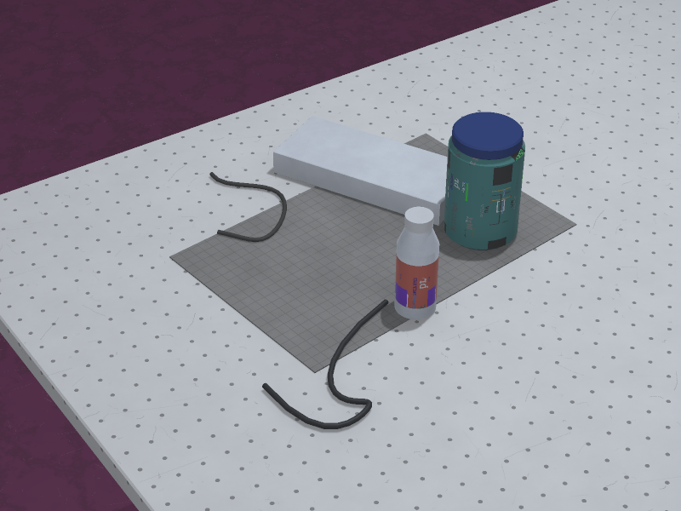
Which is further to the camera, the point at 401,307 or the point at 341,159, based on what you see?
the point at 341,159

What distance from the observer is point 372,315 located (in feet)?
5.23

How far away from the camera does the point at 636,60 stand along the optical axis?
80.35 inches

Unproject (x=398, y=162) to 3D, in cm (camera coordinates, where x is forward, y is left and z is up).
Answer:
(178.2, -7.0, 11.2)

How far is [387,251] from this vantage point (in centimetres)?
169.2

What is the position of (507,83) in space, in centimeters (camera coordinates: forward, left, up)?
(199.3, -22.4, 23.1)

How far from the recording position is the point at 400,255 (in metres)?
1.56

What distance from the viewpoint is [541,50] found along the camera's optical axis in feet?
6.77

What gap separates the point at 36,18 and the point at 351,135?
2381 mm

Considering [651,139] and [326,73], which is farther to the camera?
[326,73]

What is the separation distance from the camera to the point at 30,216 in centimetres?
174.6

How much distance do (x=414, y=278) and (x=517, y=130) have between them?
0.21m

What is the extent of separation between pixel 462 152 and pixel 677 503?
45.6 centimetres

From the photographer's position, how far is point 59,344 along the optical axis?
156.4cm

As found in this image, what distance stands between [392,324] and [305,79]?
7.311 ft

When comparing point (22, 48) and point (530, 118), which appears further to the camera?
point (22, 48)

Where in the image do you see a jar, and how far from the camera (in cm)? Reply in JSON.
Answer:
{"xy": [483, 180], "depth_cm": 163.0}

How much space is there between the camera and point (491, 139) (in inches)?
63.95
